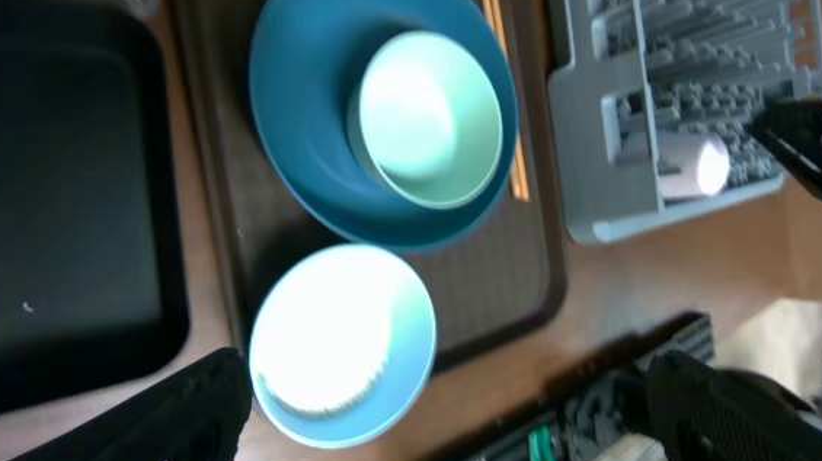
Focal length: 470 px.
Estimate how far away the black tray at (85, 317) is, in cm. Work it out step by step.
True span ≈ 19.2 cm
Edge pixels: (84, 6), (84, 390)
Span in the image = 390 − 6 = 384 px
Distance from the camera = focal length × true span / span in the image = 470 × 19.2 / 384 = 23.5 cm
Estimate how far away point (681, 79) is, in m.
0.588
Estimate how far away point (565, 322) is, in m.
0.468
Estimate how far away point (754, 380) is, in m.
0.399
